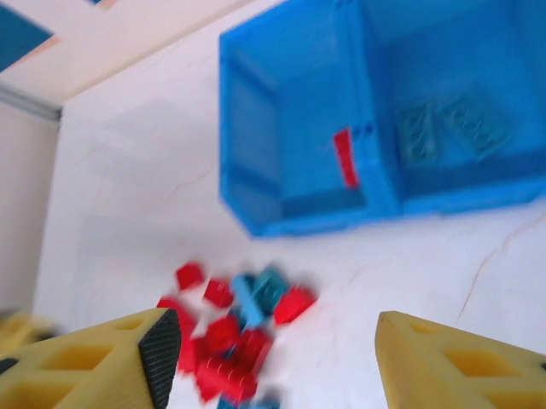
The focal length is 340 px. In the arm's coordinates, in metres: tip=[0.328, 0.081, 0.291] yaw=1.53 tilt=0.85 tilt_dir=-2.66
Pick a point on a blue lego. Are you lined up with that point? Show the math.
Blue lego: pixel (251, 310)
Spot straight below the gripper: (412, 298)
Error right in the image ≈ -0.173 m
Error up in the image ≈ -0.017 m
Image right, in the arm's axes = (cos(yaw), sin(yaw)) = (cos(1.53), sin(1.53)) = (0.041, 0.999)
Image up, in the arm's axes = (-sin(yaw), cos(yaw)) = (-0.999, 0.041)
Move = error right * image right + error up * image up = -0.173 * (0.041, 0.999) + (-0.017) * (-0.999, 0.041) = (0.010, -0.174) m
Goal = tip + move = (0.328, 0.081) + (0.010, -0.174) = (0.338, -0.093) m
Distance to move = sqrt(0.010^2 + (-0.174)^2) = 0.174 m
Lined up (within 0.02 m)? 0.174 >= 0.02, so no
